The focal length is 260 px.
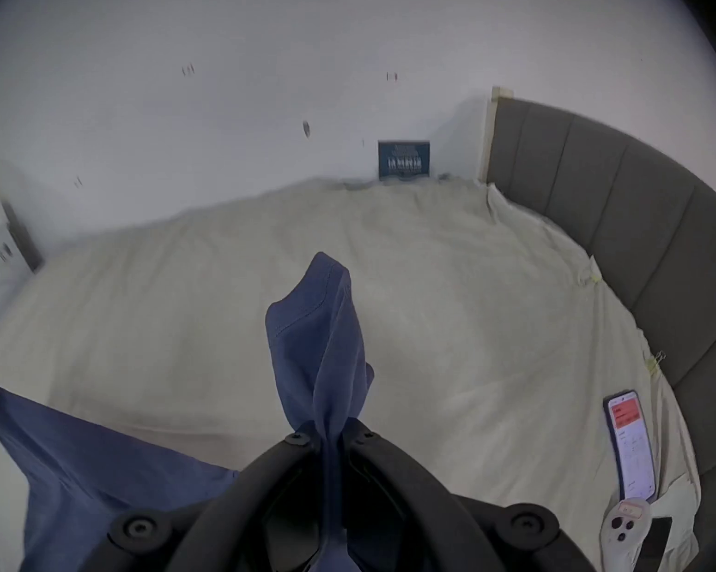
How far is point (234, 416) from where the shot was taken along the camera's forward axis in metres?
0.235

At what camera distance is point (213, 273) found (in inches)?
16.92

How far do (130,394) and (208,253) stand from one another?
0.331m

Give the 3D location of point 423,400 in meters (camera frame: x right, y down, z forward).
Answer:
(0.068, 0.115, 0.245)

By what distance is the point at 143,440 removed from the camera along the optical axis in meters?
0.198

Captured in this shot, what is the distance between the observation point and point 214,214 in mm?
670

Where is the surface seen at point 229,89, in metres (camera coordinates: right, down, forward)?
(-0.362, -0.599, 0.578)

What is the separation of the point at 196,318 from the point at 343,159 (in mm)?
662

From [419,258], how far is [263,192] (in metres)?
0.621

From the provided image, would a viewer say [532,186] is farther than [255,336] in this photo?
Yes

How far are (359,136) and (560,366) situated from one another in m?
0.779

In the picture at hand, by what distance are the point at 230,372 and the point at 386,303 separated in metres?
0.219

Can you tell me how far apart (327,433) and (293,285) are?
0.314 meters

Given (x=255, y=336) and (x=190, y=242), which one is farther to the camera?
(x=190, y=242)

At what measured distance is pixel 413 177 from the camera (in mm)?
819

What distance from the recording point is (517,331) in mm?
296

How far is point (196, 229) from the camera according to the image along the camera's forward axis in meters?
0.601

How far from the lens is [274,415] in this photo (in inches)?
9.36

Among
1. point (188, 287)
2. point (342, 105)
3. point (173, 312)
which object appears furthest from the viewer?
point (342, 105)

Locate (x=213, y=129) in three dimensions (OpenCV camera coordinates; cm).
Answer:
(-43.4, -50.3, 64.6)

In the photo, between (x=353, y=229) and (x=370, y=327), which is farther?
(x=353, y=229)

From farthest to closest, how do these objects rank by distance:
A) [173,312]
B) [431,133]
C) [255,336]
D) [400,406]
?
[431,133]
[173,312]
[255,336]
[400,406]

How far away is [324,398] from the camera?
0.107m
